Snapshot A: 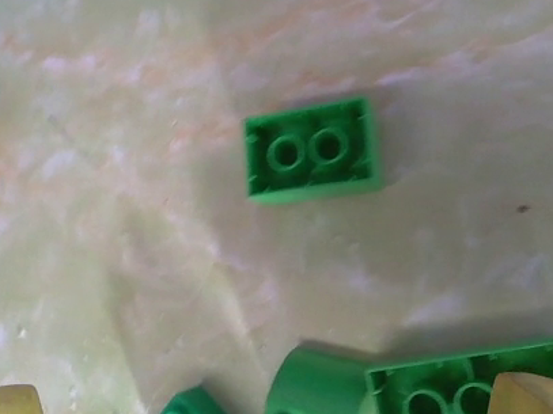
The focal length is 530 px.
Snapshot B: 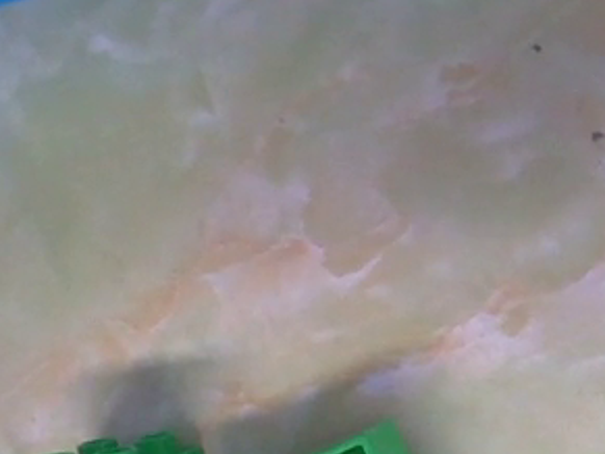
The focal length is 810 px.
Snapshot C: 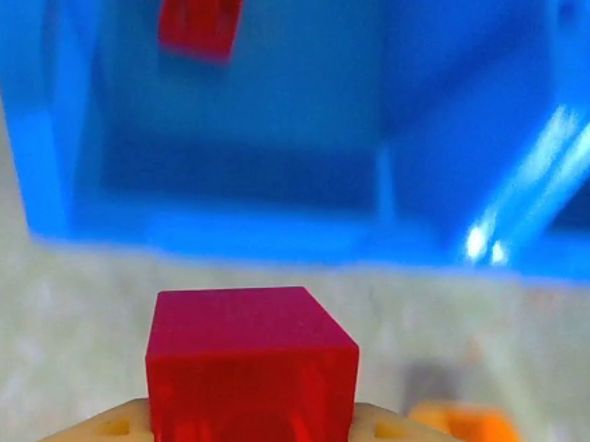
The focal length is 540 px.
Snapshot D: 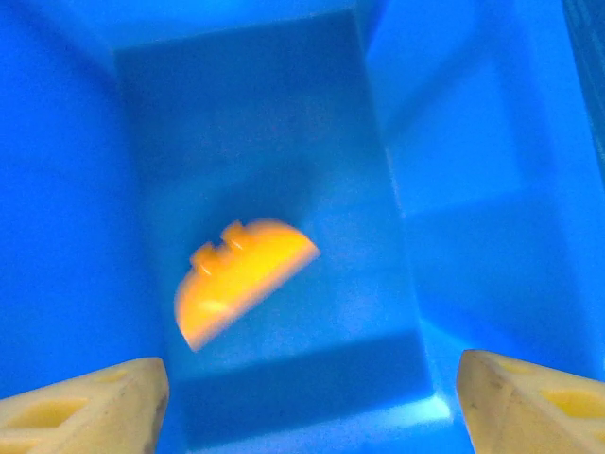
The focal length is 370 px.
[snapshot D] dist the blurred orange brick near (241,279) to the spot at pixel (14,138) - 8.7 centimetres
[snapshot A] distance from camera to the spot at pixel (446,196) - 19.8 centimetres
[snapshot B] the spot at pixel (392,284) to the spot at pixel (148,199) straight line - 6.5 centimetres
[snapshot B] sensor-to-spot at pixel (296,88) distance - 18.8 centimetres
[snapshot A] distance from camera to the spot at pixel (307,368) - 19.0 centimetres
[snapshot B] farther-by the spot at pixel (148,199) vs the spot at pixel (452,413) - 2.9 centimetres
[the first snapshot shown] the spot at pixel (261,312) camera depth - 21.5 centimetres
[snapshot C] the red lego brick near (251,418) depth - 7.6 centimetres
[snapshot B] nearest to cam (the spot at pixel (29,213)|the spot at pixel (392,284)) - The spot at pixel (392,284)
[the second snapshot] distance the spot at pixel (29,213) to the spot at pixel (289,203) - 7.4 centimetres
